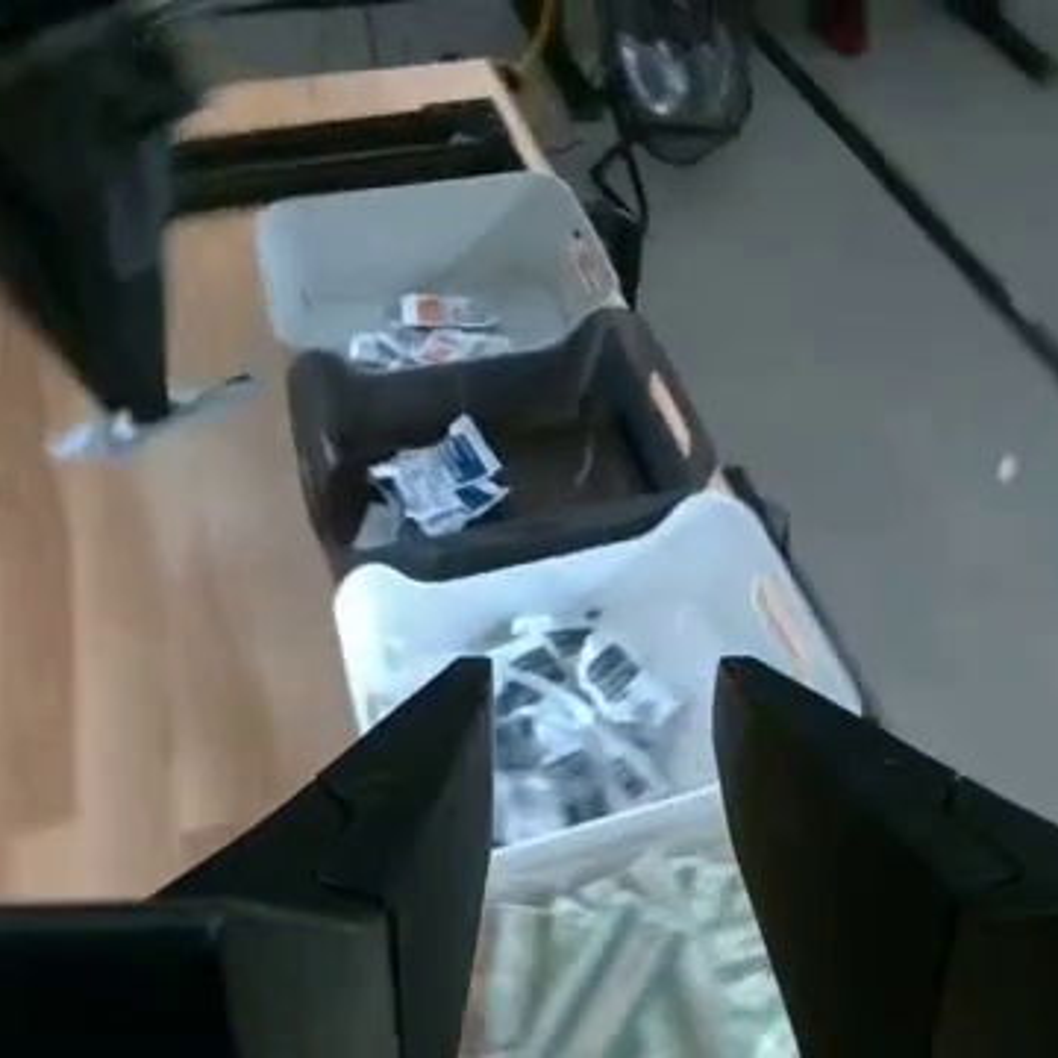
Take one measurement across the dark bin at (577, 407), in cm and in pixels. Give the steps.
Actual size ~ 20.3 cm
Edges: (299, 477), (698, 418)
Size in the image = sqrt((698 - 299)**2 + (477 - 418)**2) = 403 px
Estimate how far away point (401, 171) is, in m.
0.73
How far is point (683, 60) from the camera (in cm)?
206.3
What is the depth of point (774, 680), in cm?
9.7
